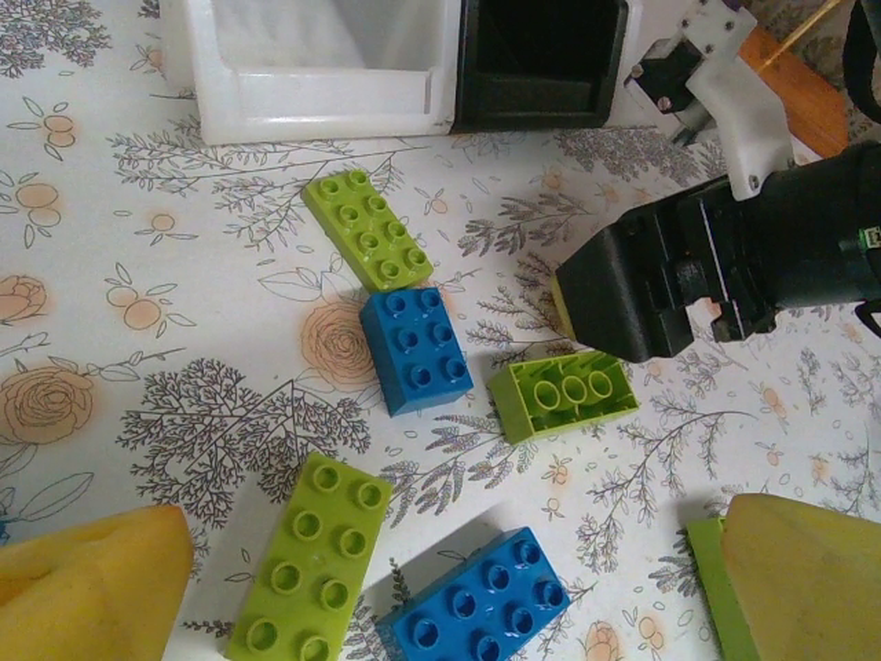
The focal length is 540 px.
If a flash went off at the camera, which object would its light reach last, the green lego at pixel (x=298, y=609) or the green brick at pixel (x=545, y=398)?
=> the green brick
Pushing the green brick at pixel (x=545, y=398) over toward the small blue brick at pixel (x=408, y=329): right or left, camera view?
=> left
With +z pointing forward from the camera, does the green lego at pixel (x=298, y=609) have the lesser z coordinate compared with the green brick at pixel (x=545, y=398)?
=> yes
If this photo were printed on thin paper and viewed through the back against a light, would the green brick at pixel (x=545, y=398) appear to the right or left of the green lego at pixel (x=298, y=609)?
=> left
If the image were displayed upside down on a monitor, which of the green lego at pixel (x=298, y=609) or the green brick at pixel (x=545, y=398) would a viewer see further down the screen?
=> the green brick
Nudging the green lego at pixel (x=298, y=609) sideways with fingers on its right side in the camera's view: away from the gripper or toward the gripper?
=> away from the gripper
